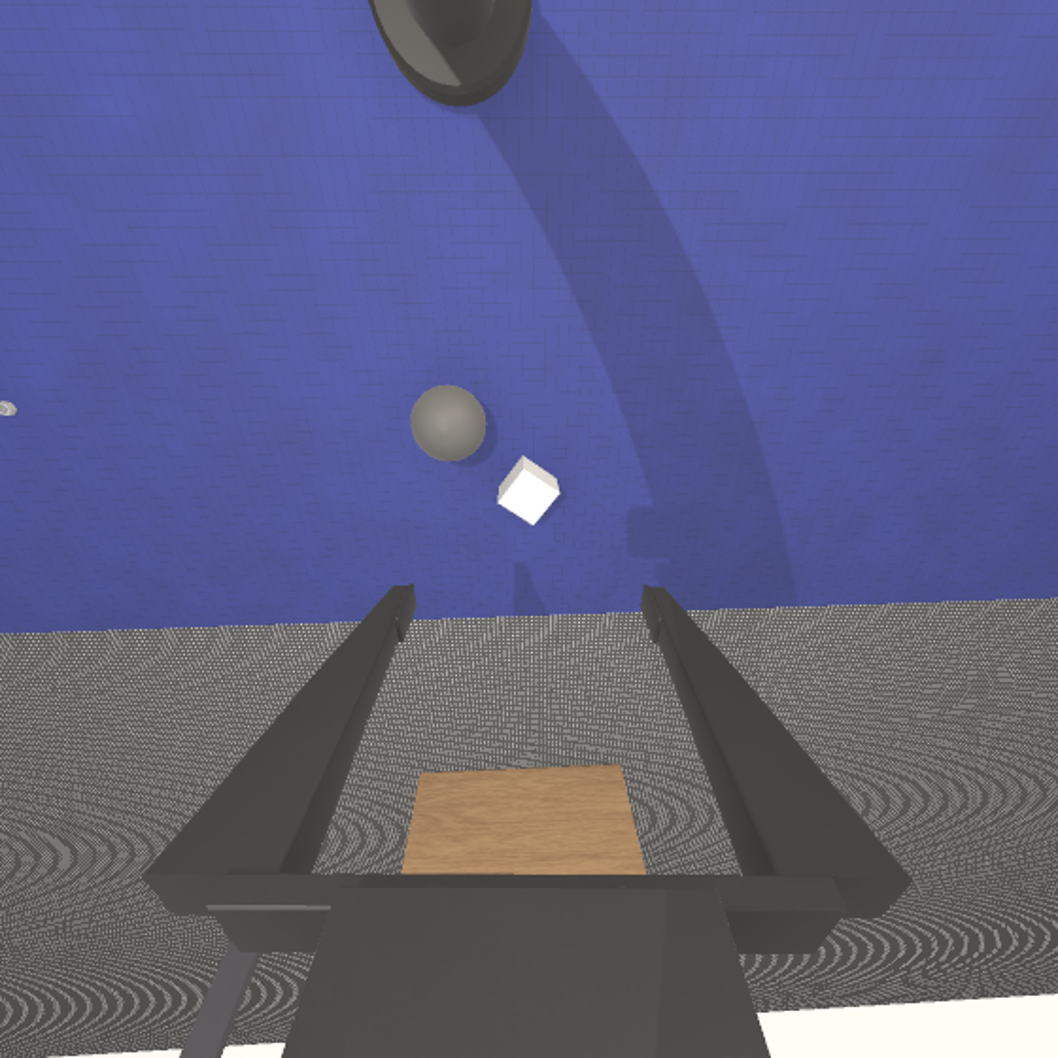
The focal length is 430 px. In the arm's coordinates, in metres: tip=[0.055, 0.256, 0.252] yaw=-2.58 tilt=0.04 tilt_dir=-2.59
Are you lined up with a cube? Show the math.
Cube: pixel (528, 490)
Spot straight below the gripper: (519, 452)
Error right in the picture ≈ 0.006 m
Error up in the picture ≈ -0.020 m
Picture right, in the arm's axes = (cos(yaw), sin(yaw)) = (cos(-2.58), sin(-2.58)) = (-0.846, -0.533)
Picture up, in the arm's axes = (-sin(yaw), cos(yaw)) = (0.533, -0.846)
Move = error right · picture right + error up · picture up = 0.006 · (-0.846, -0.533) + (-0.020) · (0.533, -0.846) = (-0.016, 0.014) m
Goal = tip + move = (0.055, 0.256) + (-0.016, 0.014) = (0.039, 0.270) m
Distance to move = √((-0.016)² + 0.014²) = 0.021 m
Lined up (within 0.02 m)? 0.021 ≥ 0.02, so no
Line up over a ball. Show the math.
Ball: pixel (448, 424)
Spot straight below the gripper: (519, 452)
Error right in the picture ≈ -0.051 m
Error up in the picture ≈ 0.039 m
Picture right, in the arm's axes = (cos(yaw), sin(yaw)) = (cos(-2.58), sin(-2.58)) = (-0.846, -0.533)
Picture up, in the arm's axes = (-sin(yaw), cos(yaw)) = (0.533, -0.846)
Move = error right · picture right + error up · picture up = -0.051 · (-0.846, -0.533) + 0.039 · (0.533, -0.846) = (0.064, -0.006) m
Goal = tip + move = (0.055, 0.256) + (0.064, -0.006) = (0.119, 0.250) m
Distance to move = √(0.064² + (-0.006)²) = 0.064 m
Lined up to begin with (within 0.02 m)? 0.064 ≥ 0.02, so no
